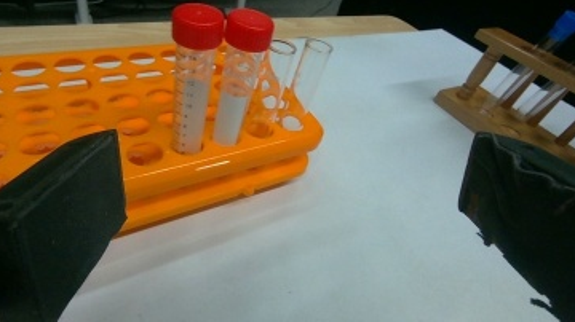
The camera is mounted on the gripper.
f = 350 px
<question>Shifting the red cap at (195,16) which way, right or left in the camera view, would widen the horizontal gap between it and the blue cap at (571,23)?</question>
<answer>Left.</answer>
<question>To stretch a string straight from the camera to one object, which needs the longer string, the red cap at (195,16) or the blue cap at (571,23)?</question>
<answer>The blue cap.</answer>
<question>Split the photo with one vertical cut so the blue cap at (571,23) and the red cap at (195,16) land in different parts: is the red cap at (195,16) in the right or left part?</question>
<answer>Left.</answer>
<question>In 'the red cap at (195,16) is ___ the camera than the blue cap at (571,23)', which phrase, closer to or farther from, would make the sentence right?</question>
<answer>Closer to.</answer>
